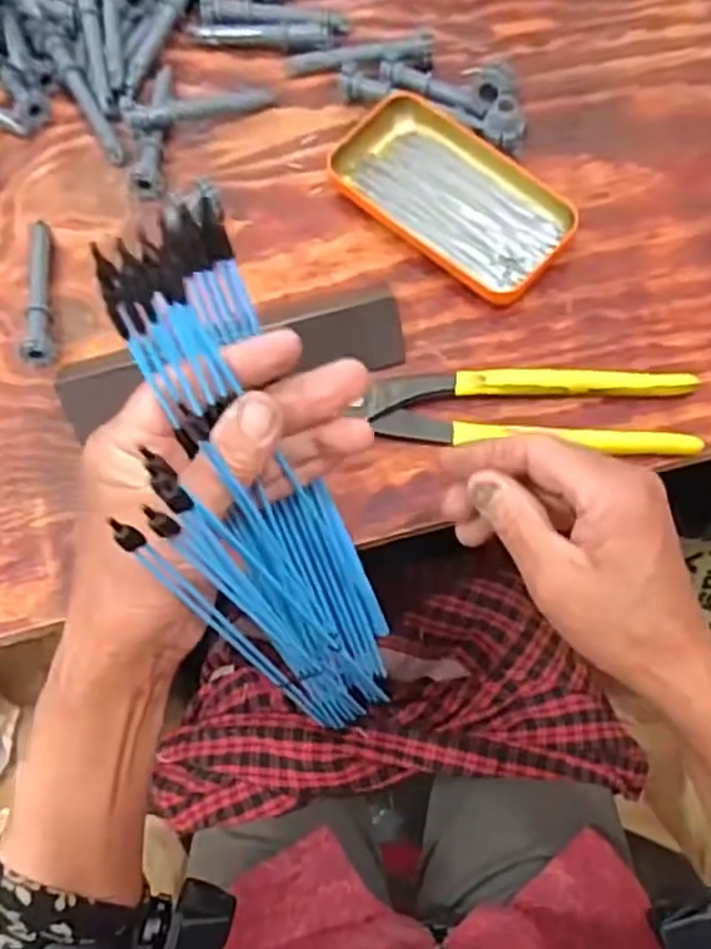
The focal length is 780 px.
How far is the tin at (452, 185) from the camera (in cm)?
46.1
